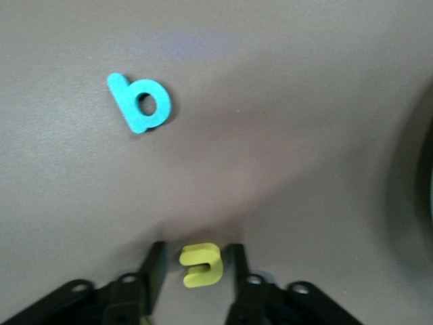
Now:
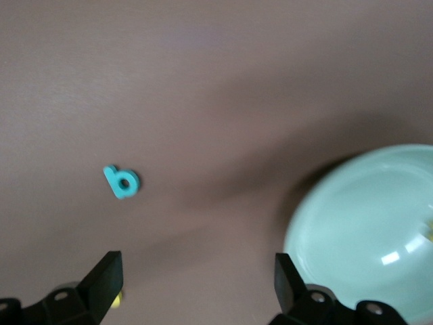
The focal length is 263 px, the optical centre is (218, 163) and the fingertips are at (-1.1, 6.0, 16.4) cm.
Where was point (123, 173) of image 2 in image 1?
[143, 84]
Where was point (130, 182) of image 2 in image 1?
[156, 100]
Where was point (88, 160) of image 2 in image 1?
[77, 67]
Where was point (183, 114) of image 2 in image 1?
out of view
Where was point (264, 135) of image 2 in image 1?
out of view
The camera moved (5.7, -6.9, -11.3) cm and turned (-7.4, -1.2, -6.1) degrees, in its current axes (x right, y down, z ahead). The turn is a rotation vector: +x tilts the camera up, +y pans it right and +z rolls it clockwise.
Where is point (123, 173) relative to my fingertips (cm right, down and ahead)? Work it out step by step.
Match in image 1: (143, 84)
Lens distortion: small
Corrected for the turn = (143, 84) rotated by (7.4, 1.2, 6.1) degrees = (156, 38)
Parallax in y = 38 − 173 = -135 px
Pixels from centre = 38 − 163 = -125 px
Depth = (focal length × move down − pixels from centre × move ahead) ÷ parallax = (263 × (-6.9) − (-125) × (-11.3)) ÷ (-135) = (-1814.7 − 1412.5) ÷ (-135) = -3227.2 ÷ (-135) = 23.9 cm
Right of the camera = (x − centre x) × depth ÷ focal length = (123 − 218) × 23.9 ÷ 263 = -8.6 cm
Down from the camera = (y − centre y) × depth ÷ focal length = (173 − 163) × 23.9 ÷ 263 = 0.9 cm
From the fingertips = (right, down, depth) − fingertips = (-8.6, 0.9, 23.9) − (-1.1, 6.0, 16.4) = (-7.5, -5.1, 7.5) cm
Between the fingers? no
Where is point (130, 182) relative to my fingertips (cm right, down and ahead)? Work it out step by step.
Match in image 1: (156, 100)
Lens distortion: small
Corrected for the turn = (156, 100) rotated by (7.4, 1.2, 6.1) degrees = (168, 57)
Parallax in y = 57 − 182 = -125 px
Pixels from centre = 57 − 163 = -106 px
Depth = (focal length × move down − pixels from centre × move ahead) ÷ parallax = (263 × (-6.9) − (-106) × (-11.3)) ÷ (-125) = (-1814.7 − 1197.8) ÷ (-125) = -3012.5 ÷ (-125) = 24.1 cm
Right of the camera = (x − centre x) × depth ÷ focal length = (130 − 218) × 24.1 ÷ 263 = -8.1 cm
Down from the camera = (y − centre y) × depth ÷ focal length = (182 − 163) × 24.1 ÷ 263 = 1.7 cm
From the fingertips = (right, down, depth) − fingertips = (-8.1, 1.7, 24.1) − (-1.1, 6.0, 16.4) = (-7.0, -4.3, 7.7) cm
Between the fingers? no
